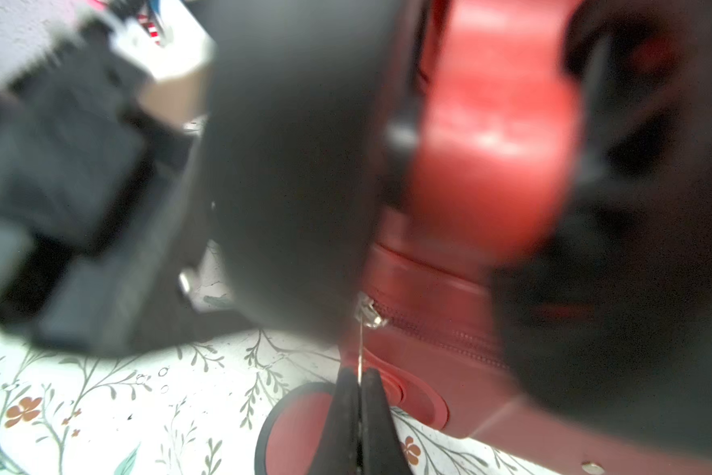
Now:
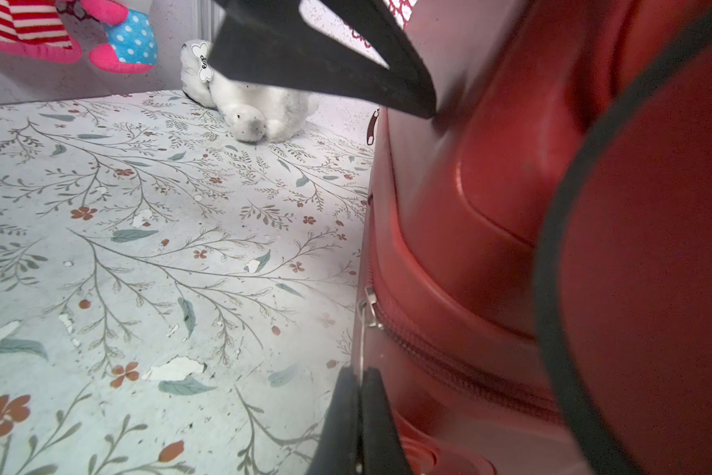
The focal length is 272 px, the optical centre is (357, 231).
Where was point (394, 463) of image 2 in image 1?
on the gripper
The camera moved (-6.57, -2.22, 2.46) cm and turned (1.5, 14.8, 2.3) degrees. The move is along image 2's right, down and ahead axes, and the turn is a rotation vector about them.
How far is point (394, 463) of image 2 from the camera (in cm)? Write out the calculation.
In image 1: it moves with the camera, so can't triangulate
Estimated depth ≈ 5.9 cm
